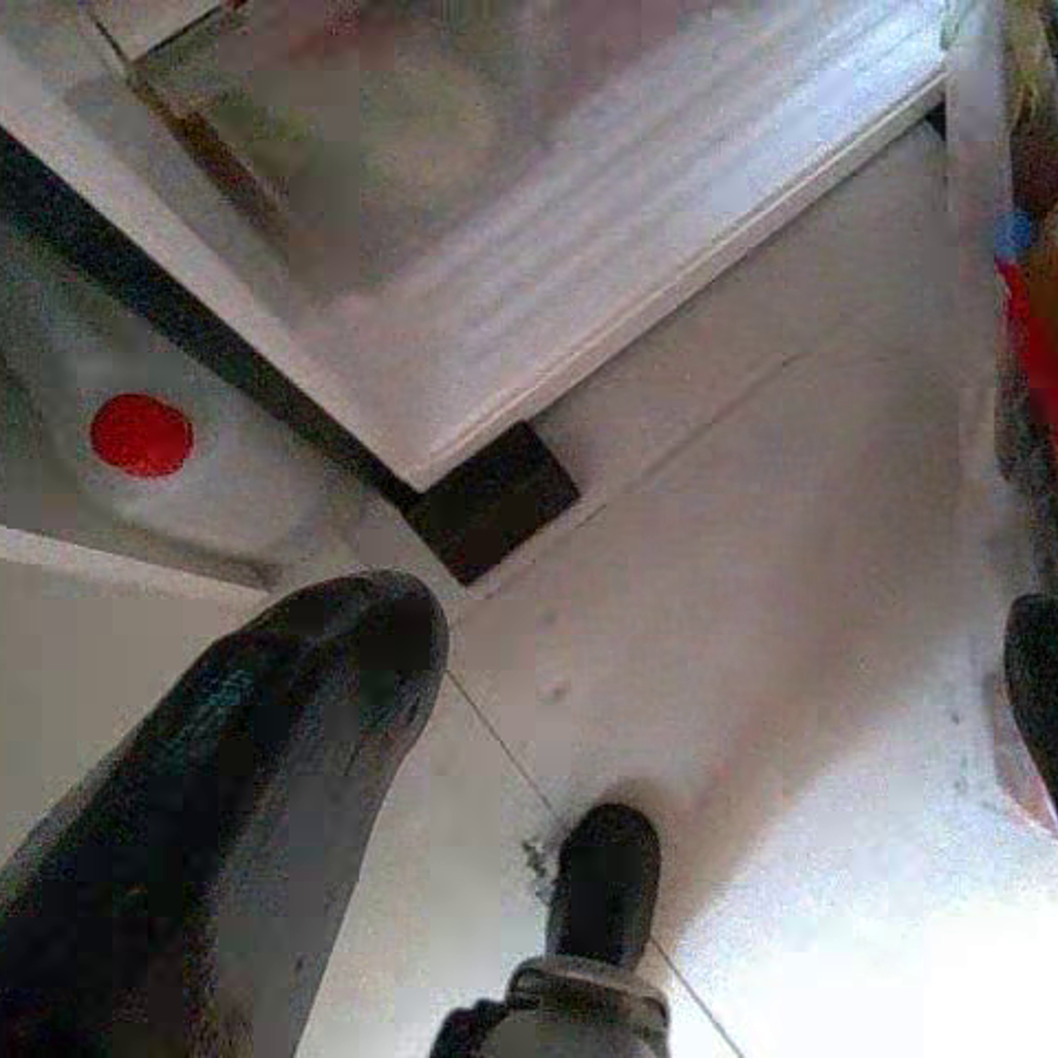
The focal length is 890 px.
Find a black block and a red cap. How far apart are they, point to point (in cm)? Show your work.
Black block: pixel (488, 497), depth ≈ 62.9 cm
Red cap: pixel (148, 441), depth ≈ 43.9 cm
Gap in the image plane ≈ 13.7 cm
Depth gap = 62.9 − 43.9 = 19.0 cm
Distance = √(gap in the image plane² + depth gap²) = √(13.7² + 19.0²) = 23.4 cm
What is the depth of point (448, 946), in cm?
61.8
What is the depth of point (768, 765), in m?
0.632
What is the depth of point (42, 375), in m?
0.430
